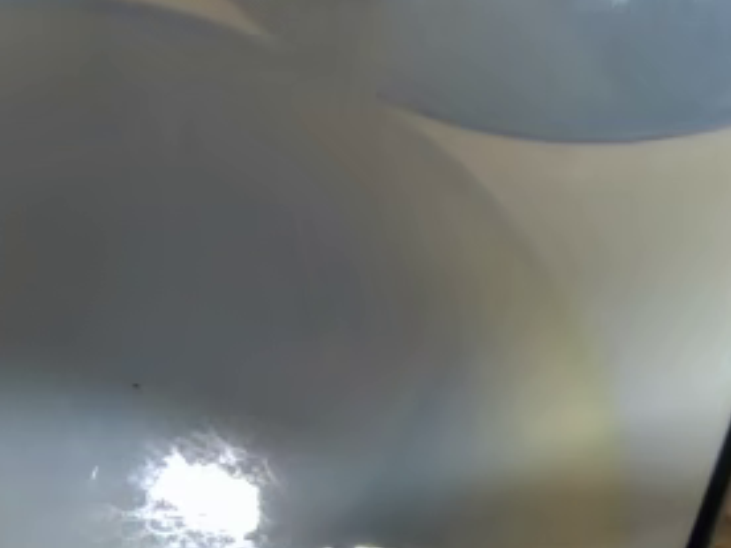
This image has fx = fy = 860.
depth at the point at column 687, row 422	3.2 inches
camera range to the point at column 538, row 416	3.1 inches
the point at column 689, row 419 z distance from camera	3.2 inches
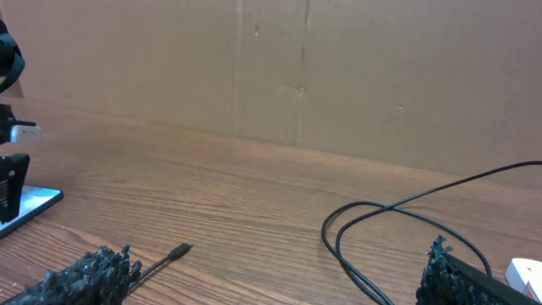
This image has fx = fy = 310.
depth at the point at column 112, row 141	25.8 inches
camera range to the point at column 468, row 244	15.3 inches
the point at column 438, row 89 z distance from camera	21.1 inches
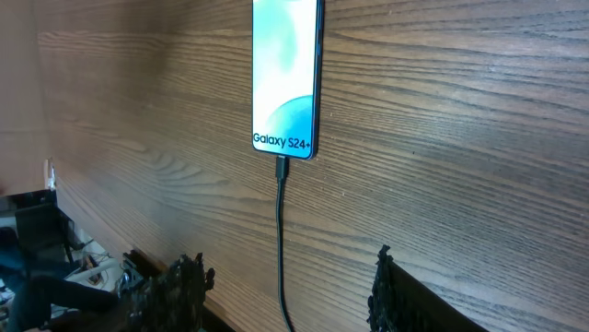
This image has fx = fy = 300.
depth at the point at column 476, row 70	7.6 inches
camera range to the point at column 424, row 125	8.5 inches
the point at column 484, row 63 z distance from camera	7.4 inches
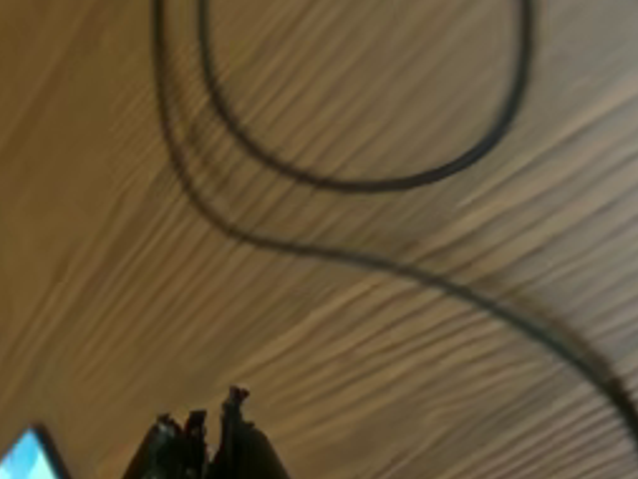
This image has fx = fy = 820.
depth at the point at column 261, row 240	16.2 inches
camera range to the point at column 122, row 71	17.9 inches
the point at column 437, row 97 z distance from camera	13.6 inches
